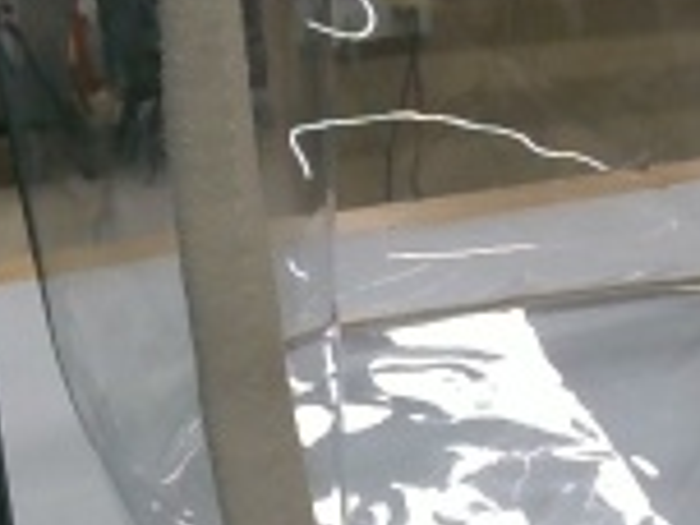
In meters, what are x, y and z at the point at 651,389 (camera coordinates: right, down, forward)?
(0.095, 0.040, 0.309)

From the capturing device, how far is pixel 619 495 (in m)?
0.26

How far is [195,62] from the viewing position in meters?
0.11

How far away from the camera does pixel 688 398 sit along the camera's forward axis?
30.2 centimetres

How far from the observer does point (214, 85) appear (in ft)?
0.35

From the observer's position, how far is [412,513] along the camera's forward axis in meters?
0.26

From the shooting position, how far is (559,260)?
41.8 centimetres

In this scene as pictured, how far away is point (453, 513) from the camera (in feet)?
0.85

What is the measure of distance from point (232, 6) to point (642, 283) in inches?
12.24

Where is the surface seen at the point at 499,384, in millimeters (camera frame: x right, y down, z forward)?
(49, 40, 322)

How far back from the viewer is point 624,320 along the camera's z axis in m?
0.36

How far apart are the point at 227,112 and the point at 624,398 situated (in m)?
0.23

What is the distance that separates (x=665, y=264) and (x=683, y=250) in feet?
0.06

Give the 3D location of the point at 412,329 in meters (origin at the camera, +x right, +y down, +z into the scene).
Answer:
(0.023, 0.025, 0.368)

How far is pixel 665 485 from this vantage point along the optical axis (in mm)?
260

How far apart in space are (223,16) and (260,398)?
1.61 inches
